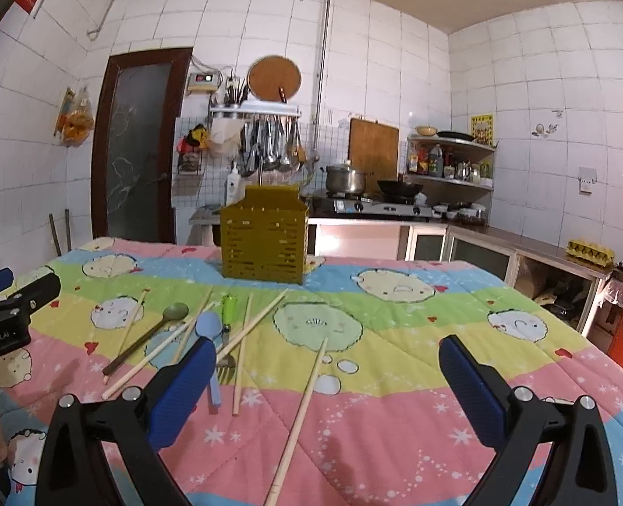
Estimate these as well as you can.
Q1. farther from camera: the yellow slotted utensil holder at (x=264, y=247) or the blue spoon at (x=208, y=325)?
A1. That's the yellow slotted utensil holder.

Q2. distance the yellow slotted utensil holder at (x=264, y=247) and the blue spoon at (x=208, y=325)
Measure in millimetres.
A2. 193 millimetres or so.

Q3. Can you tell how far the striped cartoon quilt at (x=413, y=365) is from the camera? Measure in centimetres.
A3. Maybe 25.3 centimetres.

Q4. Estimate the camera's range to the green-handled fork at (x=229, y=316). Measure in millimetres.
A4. Approximately 329 millimetres.

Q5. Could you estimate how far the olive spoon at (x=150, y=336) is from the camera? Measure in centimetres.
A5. The camera is 27.1 centimetres from the olive spoon at (x=150, y=336).

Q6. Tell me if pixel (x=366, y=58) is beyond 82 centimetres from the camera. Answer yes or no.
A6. yes

